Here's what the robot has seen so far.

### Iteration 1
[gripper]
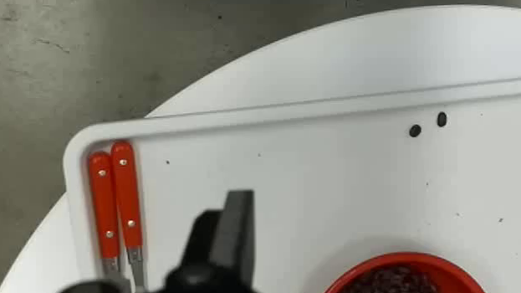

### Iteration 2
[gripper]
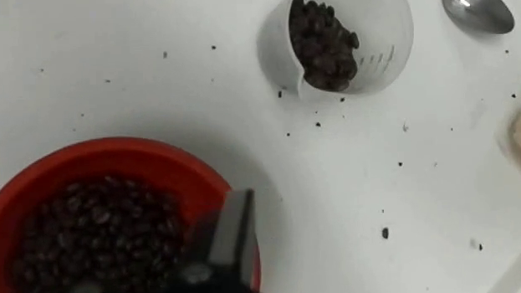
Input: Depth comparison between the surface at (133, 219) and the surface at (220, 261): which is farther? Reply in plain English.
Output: The surface at (133, 219), by depth.
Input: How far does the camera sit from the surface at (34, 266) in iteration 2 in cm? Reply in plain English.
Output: Approximately 38.2 cm.
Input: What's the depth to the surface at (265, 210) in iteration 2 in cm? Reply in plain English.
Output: Around 42.7 cm.
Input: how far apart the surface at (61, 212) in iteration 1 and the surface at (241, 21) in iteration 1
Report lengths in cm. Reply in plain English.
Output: I'd say 80.3 cm.
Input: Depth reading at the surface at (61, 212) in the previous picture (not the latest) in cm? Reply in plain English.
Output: I'd say 52.3 cm.
